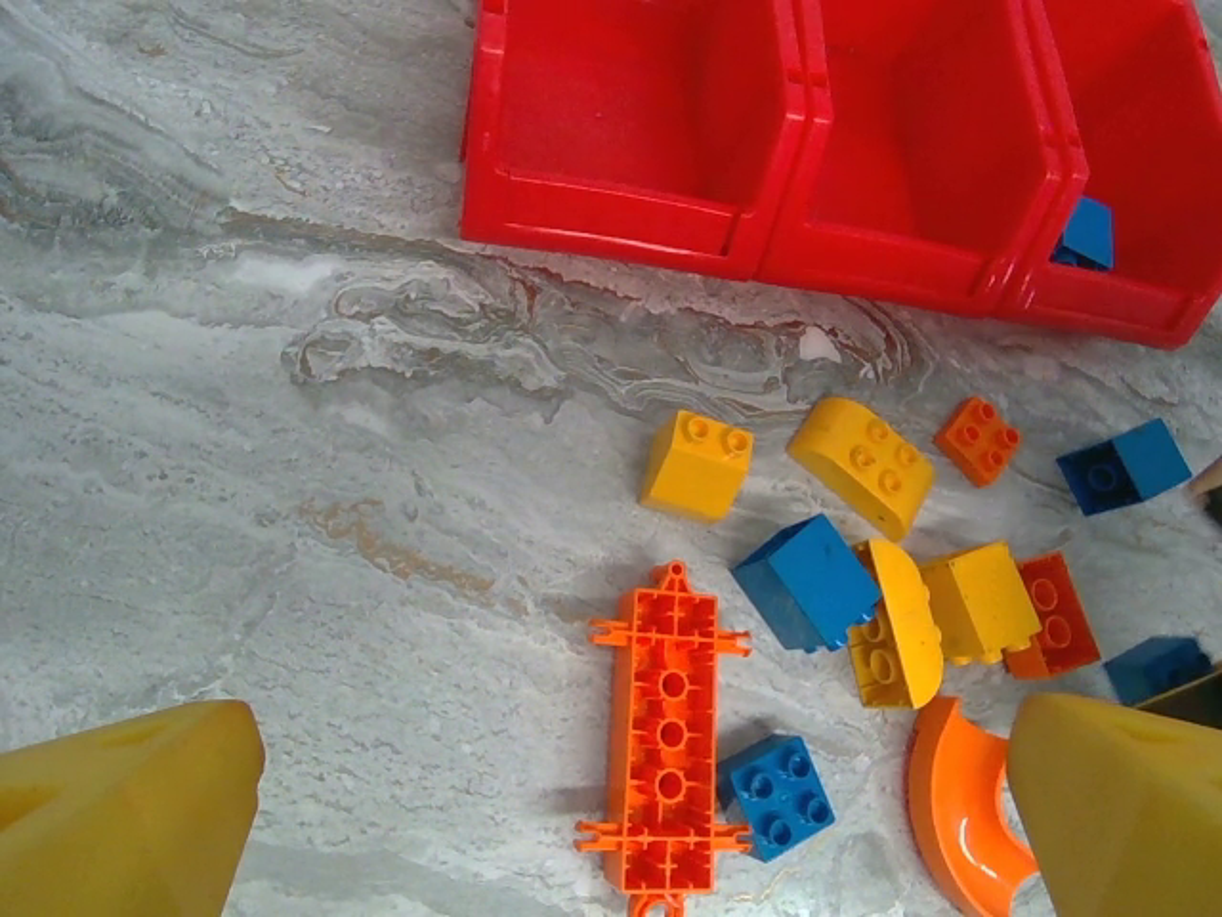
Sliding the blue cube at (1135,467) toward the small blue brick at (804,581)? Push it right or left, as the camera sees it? Left.
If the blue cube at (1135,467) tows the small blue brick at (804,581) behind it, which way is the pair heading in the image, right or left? Right.
